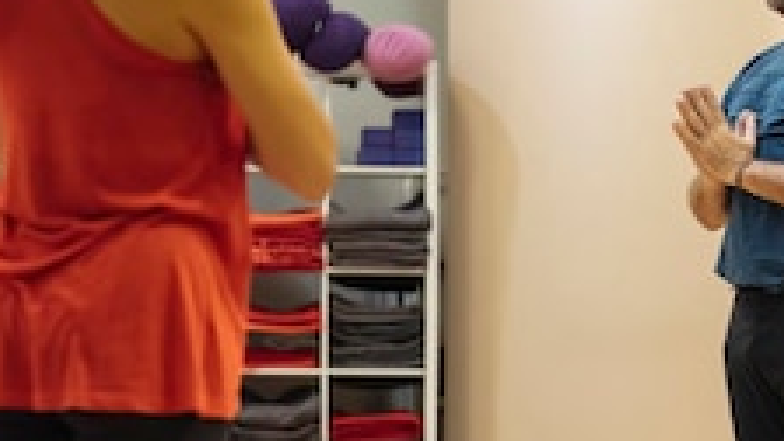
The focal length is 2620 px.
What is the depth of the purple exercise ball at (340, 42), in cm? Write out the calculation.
Endpoints: (357, 17), (320, 73)
Actual size ≈ 19.7 cm
Apparent size = √((357 − 320)² + (73 − 17)²) = 67 px
Distance = focal length × actual size ÷ apparent size = 2620 × 19.7 ÷ 67 = 770.4 cm
